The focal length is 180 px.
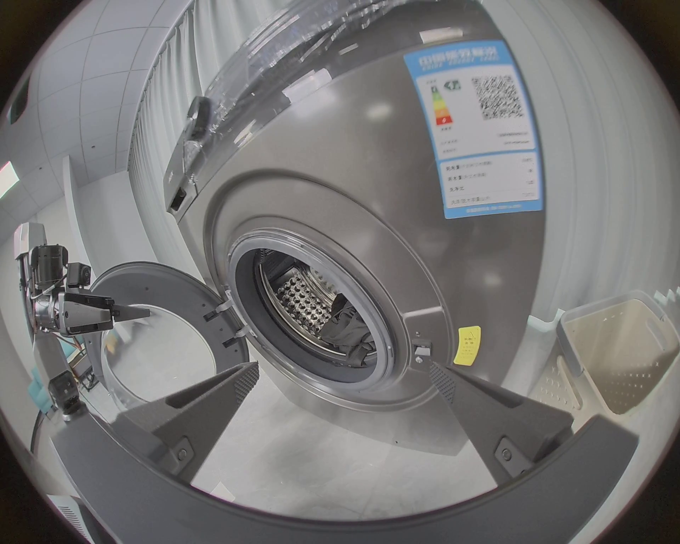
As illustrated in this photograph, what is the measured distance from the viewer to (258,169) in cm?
15.8

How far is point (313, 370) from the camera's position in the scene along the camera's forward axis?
0.367 metres

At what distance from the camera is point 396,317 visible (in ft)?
0.593

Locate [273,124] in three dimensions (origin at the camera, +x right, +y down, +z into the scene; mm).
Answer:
(-56, -124, 124)

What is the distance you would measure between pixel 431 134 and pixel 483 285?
0.110 meters

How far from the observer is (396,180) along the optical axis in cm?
11.2

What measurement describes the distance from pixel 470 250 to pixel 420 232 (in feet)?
0.124

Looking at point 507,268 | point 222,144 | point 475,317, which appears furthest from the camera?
point 222,144

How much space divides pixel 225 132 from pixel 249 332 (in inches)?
16.13

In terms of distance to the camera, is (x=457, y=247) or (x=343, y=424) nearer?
(x=457, y=247)

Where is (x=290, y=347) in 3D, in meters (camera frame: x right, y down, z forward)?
(-0.117, 0.180, 0.408)

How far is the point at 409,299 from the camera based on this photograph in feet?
0.529

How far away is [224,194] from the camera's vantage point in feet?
0.673

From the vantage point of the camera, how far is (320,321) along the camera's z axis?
0.608 meters

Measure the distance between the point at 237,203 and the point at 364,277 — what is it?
182mm

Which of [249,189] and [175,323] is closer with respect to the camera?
[249,189]

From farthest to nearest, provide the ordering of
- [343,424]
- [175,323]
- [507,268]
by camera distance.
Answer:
[343,424] → [175,323] → [507,268]

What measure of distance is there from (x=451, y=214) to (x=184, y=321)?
18.64 inches

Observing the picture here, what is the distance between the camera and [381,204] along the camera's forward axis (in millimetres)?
126

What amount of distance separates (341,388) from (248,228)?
32.8 cm

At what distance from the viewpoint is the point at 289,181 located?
15.3 cm

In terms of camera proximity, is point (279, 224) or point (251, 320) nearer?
point (279, 224)

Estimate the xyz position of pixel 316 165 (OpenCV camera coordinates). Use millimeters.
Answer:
(-19, -83, 132)
